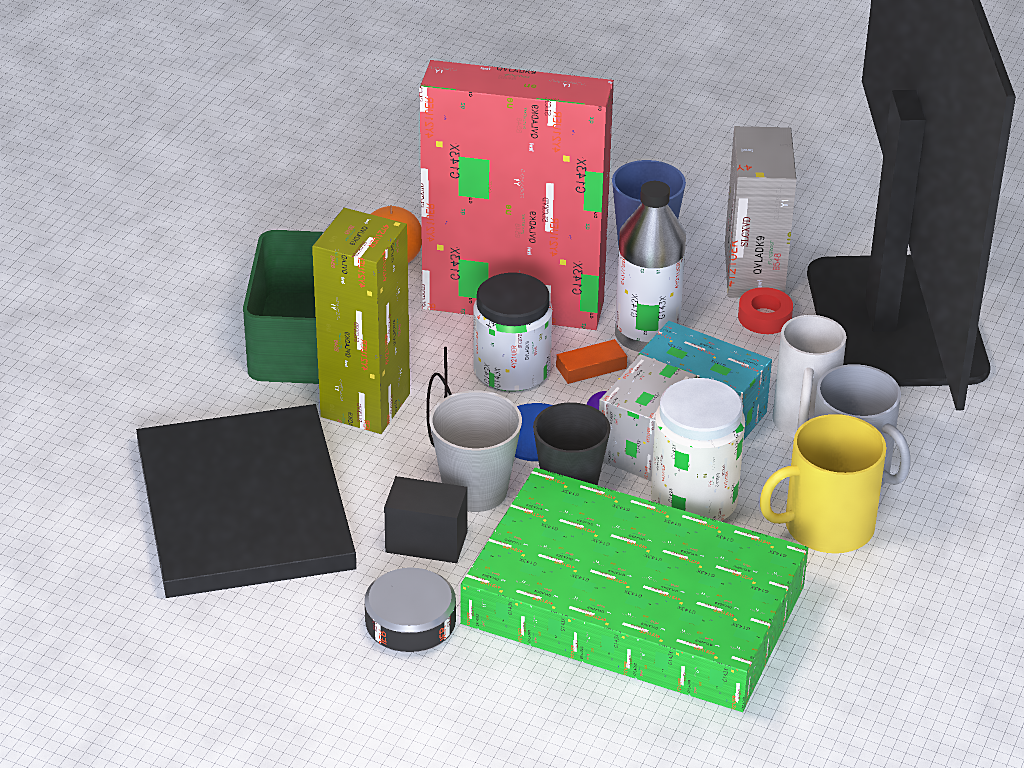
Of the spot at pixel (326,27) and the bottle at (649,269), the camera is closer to the bottle at (649,269).
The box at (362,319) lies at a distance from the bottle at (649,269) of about 0.32 meters.
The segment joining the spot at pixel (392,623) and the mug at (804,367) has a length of 0.51 meters.
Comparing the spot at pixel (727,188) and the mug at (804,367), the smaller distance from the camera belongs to the mug at (804,367).
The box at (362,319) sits 2.48 meters from the camera.
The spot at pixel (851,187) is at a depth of 2.91 meters.
